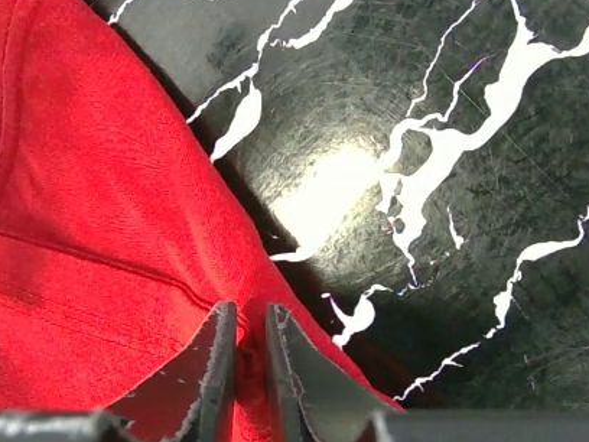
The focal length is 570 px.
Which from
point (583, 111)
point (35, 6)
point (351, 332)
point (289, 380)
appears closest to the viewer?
point (289, 380)

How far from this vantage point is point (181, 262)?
6.81 inches

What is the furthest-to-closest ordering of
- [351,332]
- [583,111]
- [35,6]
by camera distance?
1. [35,6]
2. [351,332]
3. [583,111]

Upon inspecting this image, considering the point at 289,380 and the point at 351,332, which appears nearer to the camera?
the point at 289,380

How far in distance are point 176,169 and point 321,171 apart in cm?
4.4

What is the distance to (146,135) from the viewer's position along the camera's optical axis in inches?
6.97

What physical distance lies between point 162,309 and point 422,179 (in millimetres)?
88

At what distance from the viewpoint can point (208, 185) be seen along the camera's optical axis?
0.553 feet

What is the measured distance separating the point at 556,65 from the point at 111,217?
13.7 cm

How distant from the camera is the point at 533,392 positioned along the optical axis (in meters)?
0.15

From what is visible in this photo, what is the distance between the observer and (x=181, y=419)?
0.252 feet

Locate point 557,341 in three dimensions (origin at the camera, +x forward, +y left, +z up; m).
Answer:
(0.145, -0.066, -0.030)

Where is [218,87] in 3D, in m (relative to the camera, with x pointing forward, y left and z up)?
(0.180, 0.024, 0.042)

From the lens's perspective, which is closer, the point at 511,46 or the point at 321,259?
the point at 511,46

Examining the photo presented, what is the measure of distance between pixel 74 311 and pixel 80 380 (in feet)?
0.08

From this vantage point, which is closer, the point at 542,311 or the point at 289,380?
the point at 289,380

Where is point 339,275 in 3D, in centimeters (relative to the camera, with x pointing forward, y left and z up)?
(16.7, -1.3, -1.6)

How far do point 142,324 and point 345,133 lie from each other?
0.09 metres

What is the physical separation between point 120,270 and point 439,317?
0.10 meters

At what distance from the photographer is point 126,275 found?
0.18m

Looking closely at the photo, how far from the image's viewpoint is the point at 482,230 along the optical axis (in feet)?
0.50

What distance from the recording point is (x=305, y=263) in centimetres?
17.1

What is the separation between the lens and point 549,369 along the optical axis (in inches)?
5.76
